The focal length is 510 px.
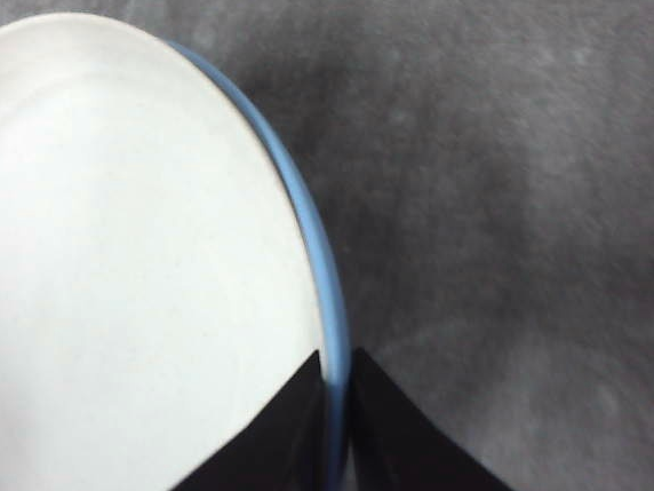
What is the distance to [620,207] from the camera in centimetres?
16.9

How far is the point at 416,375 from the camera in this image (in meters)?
0.184

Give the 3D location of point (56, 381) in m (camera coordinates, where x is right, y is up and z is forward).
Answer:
(-0.092, -0.046, 0.178)

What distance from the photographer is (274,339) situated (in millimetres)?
139

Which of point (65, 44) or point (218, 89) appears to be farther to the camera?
point (65, 44)

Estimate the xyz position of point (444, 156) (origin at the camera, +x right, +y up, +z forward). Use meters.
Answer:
(0.045, 0.035, 0.199)

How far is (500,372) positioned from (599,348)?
0.104 ft

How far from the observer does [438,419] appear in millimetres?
178

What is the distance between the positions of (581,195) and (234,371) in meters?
0.128

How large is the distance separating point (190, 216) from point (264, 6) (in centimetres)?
15.2

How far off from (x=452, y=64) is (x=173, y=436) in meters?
0.170

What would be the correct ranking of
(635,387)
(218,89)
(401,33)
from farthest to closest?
(401,33) → (635,387) → (218,89)

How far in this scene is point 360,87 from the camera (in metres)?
0.223

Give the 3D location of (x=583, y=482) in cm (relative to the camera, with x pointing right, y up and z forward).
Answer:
(7.8, -7.2, 15.6)

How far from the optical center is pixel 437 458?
0.076 meters

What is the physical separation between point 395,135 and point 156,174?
0.321 ft

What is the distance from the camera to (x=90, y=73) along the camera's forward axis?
0.165 meters

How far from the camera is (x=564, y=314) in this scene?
169mm

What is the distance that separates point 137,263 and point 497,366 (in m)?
0.123

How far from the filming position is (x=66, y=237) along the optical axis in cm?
18.0

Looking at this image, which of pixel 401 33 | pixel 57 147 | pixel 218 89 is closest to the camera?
pixel 218 89

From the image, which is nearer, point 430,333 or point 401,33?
point 430,333

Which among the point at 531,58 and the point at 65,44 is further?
the point at 531,58
